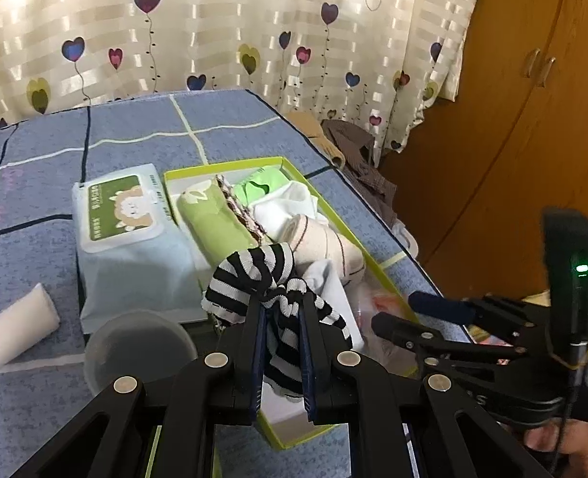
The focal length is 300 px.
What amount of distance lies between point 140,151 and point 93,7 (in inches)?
13.25

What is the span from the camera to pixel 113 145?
1.158 ft

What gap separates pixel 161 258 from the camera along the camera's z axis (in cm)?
18.8

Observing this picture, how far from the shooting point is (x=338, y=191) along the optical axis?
378mm

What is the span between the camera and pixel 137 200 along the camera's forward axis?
8.18 inches

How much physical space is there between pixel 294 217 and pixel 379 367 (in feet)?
0.623

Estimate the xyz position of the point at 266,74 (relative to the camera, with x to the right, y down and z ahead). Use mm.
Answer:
(-61, -389, 624)

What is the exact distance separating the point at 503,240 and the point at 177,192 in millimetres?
940

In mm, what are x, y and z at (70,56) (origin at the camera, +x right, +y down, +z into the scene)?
(-397, -324, 338)

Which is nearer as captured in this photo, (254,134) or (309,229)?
(309,229)

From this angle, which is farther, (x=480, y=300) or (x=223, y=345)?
(x=480, y=300)

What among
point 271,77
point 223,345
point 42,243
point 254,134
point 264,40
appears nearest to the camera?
point 223,345

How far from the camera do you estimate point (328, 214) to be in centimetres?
31.5

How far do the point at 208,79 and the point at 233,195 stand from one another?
1.505 feet

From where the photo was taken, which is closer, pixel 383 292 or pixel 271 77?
pixel 383 292

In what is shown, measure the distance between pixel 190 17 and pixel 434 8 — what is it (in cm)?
67.2

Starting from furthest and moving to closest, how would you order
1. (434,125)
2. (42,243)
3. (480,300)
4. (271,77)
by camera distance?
1. (434,125)
2. (271,77)
3. (42,243)
4. (480,300)

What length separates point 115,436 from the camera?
0.150 feet

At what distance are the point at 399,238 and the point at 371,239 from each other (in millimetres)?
596

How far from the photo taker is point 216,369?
74mm

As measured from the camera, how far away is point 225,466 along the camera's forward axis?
0.154m

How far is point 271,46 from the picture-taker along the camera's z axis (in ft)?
1.856

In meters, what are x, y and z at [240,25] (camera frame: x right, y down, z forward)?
(-0.113, -0.474, 0.528)
